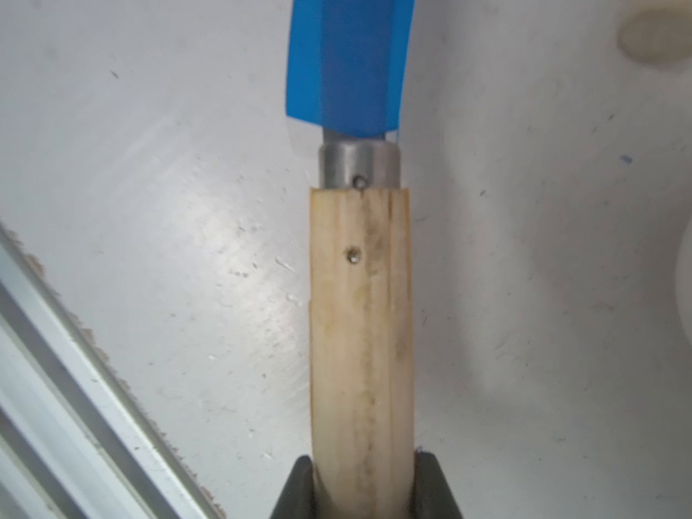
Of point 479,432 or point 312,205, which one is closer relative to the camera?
point 312,205

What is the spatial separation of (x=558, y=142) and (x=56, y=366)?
18.5 centimetres

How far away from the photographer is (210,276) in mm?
123

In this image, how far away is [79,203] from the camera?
12.0cm

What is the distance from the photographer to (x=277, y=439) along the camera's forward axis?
0.425ft

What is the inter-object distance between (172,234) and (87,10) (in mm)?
69

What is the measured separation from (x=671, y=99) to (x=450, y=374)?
106mm

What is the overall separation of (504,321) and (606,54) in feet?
0.273

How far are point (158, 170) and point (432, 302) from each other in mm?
100

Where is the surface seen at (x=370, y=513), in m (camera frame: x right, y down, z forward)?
(0.005, 0.045, 0.069)

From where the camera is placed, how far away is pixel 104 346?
12.6 centimetres

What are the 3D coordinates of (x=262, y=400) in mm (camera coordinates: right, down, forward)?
(-29, 47, 128)

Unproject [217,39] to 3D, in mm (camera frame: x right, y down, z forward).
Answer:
(-40, -64, 114)

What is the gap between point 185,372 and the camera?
12.7 cm

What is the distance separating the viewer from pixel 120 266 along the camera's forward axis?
0.123m

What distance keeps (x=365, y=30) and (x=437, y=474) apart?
0.086 m

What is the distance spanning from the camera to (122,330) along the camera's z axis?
0.126 metres

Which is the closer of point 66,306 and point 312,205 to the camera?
point 312,205

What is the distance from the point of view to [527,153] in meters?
0.117

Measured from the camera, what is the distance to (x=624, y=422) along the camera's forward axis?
0.127 metres

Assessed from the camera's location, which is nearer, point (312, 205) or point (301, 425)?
point (312, 205)
